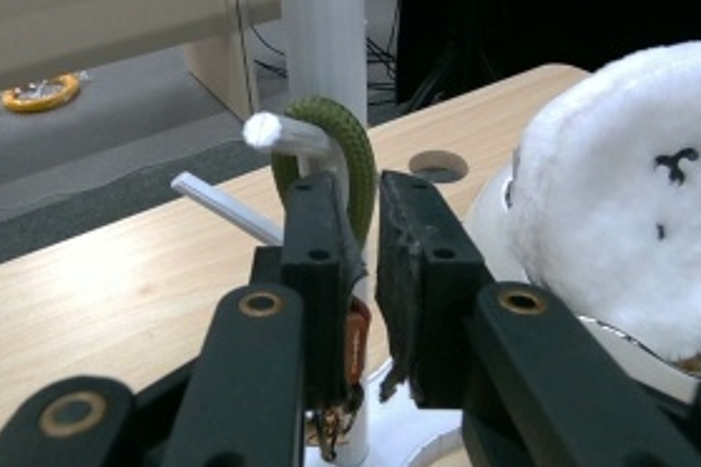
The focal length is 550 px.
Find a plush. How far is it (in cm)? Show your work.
Position in the image: (679, 214)
Edge pixels: (675, 46), (675, 357)
Span in pixels = 357 − 46 = 311 px
Actual span ≈ 12.5 cm
Depth = focal length × actual span / span in pixels = 550 × 12.5 / 311 = 22.1 cm
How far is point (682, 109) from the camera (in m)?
0.214
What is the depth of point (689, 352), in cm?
22.0
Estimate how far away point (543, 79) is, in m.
0.577
